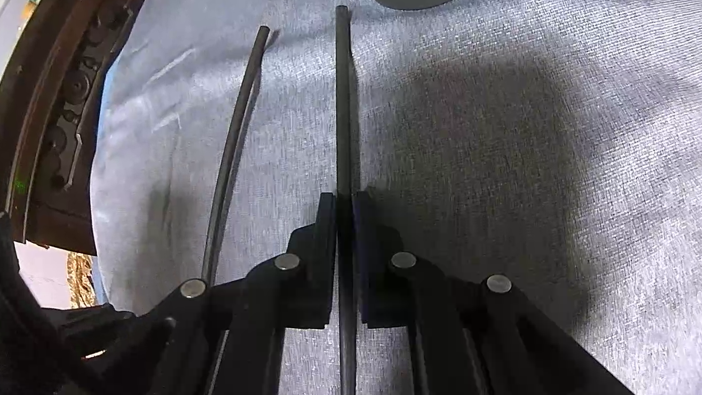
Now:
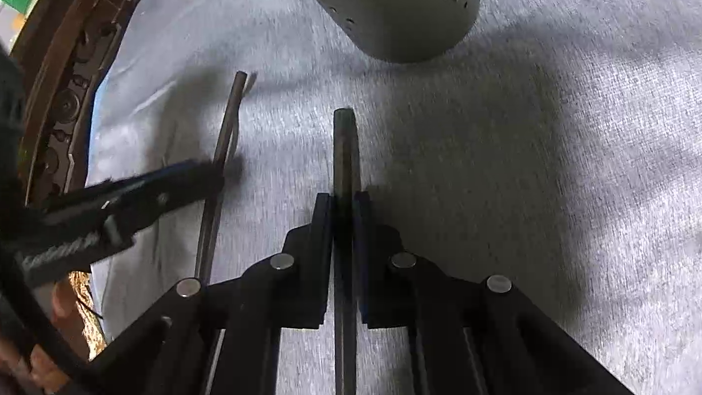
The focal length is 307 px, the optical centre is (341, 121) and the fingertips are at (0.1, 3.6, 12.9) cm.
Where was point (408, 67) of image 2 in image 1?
[421, 12]
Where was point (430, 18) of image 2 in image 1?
out of view
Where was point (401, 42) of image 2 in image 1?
out of view
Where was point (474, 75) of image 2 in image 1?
[481, 12]
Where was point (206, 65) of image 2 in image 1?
[225, 31]
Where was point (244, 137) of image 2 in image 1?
[265, 86]
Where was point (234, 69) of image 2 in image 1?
[255, 28]
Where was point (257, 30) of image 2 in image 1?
out of view
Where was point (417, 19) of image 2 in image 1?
out of view
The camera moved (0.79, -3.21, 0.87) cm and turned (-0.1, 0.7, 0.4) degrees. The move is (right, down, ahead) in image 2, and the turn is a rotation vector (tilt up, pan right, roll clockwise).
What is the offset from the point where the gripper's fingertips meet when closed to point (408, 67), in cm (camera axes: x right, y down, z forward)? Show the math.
In image 1: (421, 12)
Lens distortion: too large to triangulate
Depth by eye ≈ 14.2 cm
Right of the camera = (x − centre x) × depth ÷ focal length = (408 − 341) × 14.2 ÷ 307 = 3.1 cm
Down from the camera = (y − centre y) × depth ÷ focal length = (67 − 121) × 14.2 ÷ 307 = -2.5 cm
Offset = (right, down, depth) − fingertips = (3.1, -2.5, 14.2) − (0.1, 3.6, 12.9) = (3.0, -6.1, 1.3) cm
Would the fingertips close on that exact spot? no
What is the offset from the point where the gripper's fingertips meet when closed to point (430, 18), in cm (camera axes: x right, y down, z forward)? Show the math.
In image 1: out of view, so can't triangulate
Depth by eye ≈ 11.4 cm
Right of the camera ≈ 3.6 cm
Down from the camera ≈ -4.1 cm
Offset = (right, down, depth) − fingertips = (3.6, -4.1, 11.4) − (0.1, 3.6, 12.9) = (3.5, -7.7, -1.5) cm
Would the fingertips close on that exact spot? no
